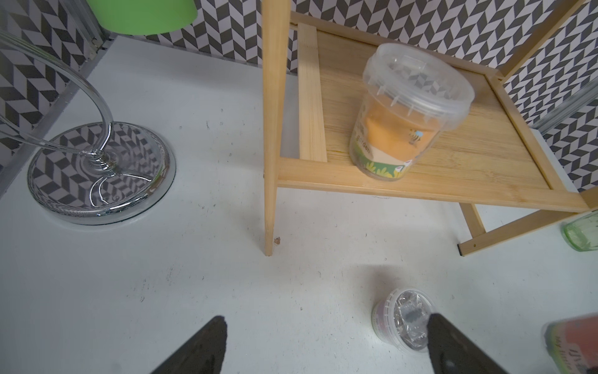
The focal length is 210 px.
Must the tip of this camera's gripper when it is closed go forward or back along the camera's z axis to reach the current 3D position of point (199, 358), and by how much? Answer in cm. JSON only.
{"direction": "back", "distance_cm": 2.4}

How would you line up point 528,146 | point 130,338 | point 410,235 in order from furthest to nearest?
point 410,235 → point 528,146 → point 130,338

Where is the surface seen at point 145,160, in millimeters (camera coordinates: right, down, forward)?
(-245, -53, 300)

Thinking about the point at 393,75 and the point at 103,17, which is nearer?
the point at 393,75

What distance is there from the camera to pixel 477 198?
0.190m

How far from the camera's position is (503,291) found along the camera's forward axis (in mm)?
365

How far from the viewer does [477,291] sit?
1.160 ft

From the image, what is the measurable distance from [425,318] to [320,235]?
0.545 feet

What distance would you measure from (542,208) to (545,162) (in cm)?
7.8

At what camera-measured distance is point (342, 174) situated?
0.526 ft

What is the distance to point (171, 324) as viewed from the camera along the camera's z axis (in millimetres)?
239

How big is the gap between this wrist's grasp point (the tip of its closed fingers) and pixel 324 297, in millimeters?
210

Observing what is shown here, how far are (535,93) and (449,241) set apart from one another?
1.896 ft

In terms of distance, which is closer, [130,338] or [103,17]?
[103,17]

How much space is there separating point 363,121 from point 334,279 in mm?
224

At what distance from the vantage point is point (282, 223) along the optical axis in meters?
0.324

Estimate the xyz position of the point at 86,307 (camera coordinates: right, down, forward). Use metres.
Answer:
(-0.254, 0.111, 0.229)

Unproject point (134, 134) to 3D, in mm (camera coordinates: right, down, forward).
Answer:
(-273, -91, 313)

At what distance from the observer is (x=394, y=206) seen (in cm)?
39.3

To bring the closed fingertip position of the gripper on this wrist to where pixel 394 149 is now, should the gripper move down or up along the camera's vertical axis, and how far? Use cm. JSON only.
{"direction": "up", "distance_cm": 8.1}

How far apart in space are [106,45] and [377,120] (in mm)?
568

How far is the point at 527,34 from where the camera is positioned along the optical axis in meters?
0.476

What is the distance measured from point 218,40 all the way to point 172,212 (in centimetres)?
36.5

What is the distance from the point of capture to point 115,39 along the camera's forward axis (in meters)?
0.416

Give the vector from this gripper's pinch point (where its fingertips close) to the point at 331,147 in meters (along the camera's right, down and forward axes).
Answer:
(0.013, -0.091, 0.081)

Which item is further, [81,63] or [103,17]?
[81,63]

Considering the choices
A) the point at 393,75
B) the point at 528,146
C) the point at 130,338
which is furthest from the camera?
the point at 528,146
